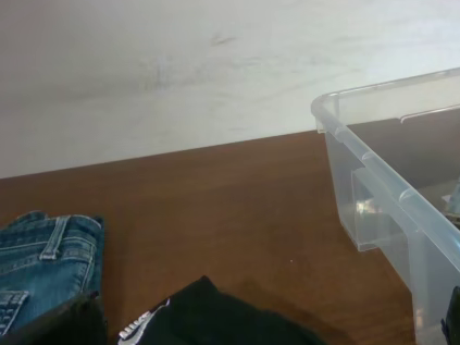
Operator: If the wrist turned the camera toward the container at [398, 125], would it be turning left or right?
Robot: right
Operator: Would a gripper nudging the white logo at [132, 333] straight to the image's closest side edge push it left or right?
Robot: left
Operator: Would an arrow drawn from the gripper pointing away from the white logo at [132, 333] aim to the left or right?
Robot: right
